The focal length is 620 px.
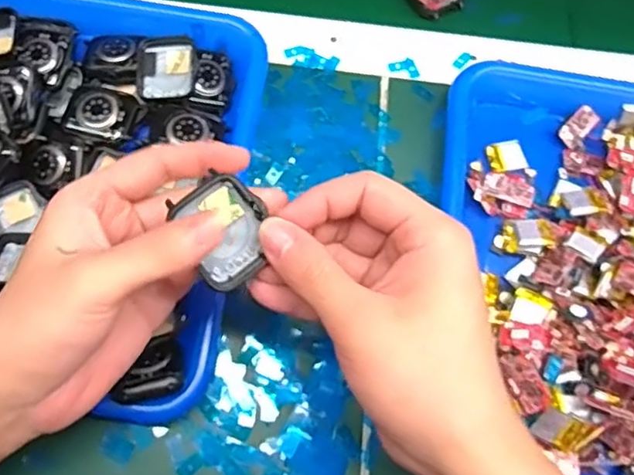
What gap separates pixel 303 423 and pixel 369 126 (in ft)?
0.618

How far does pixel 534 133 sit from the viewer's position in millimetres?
414

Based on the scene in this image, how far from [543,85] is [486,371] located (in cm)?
23.7

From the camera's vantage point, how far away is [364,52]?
42.2 cm

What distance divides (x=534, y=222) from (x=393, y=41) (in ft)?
0.511

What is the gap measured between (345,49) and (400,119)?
0.208 ft

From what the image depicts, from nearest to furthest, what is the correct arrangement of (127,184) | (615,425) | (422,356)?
(422,356) < (127,184) < (615,425)

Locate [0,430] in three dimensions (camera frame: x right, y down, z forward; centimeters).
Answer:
(-13.1, 7.8, 25.3)

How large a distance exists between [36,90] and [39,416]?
192 mm

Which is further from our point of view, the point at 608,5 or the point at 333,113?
the point at 608,5

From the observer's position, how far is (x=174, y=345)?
0.330 meters

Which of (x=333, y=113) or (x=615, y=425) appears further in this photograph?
(x=333, y=113)

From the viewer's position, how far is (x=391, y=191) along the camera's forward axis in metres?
0.264

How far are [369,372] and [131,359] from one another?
11.3cm

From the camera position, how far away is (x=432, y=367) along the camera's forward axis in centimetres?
23.7

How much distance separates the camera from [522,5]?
455 millimetres

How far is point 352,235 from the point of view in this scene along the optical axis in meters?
0.291

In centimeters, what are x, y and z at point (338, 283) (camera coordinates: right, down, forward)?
(0.7, 1.7, 24.9)

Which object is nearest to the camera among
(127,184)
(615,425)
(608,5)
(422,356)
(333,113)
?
(422,356)

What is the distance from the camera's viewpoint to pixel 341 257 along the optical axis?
0.293 metres

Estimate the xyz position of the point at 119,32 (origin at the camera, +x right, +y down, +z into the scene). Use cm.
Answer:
(-13.5, -13.9, 39.6)

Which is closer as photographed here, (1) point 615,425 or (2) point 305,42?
(1) point 615,425

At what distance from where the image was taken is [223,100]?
38.8 cm
